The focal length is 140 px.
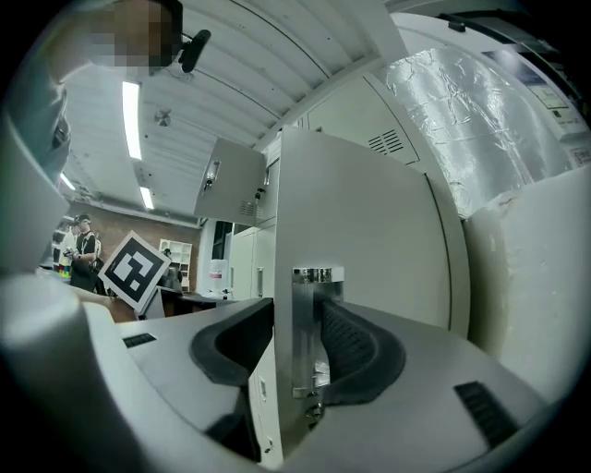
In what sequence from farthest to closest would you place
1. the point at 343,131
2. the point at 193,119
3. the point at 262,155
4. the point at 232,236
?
the point at 193,119, the point at 232,236, the point at 262,155, the point at 343,131

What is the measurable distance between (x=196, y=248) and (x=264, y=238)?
5.442 m

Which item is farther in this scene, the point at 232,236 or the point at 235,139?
the point at 235,139

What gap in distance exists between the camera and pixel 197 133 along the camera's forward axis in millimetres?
1515

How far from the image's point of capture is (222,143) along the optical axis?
1.858 ft

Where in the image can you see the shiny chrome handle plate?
(304, 323)

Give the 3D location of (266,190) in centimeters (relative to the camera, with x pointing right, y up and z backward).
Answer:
(-12.9, 18.8, -58.0)

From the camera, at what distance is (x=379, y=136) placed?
0.844 ft

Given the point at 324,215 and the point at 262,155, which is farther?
the point at 262,155

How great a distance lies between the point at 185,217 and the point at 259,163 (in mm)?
5422

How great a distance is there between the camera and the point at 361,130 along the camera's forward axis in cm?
29.2

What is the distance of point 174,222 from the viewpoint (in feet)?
13.345

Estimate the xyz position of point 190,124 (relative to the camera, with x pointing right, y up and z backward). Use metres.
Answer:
(-1.437, 1.499, -1.329)

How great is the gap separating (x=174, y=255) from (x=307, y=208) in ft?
19.402

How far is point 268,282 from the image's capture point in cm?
45.5

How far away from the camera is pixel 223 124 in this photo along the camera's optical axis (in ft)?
4.805

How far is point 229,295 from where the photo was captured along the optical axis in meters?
0.675

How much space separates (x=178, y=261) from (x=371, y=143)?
19.521 feet
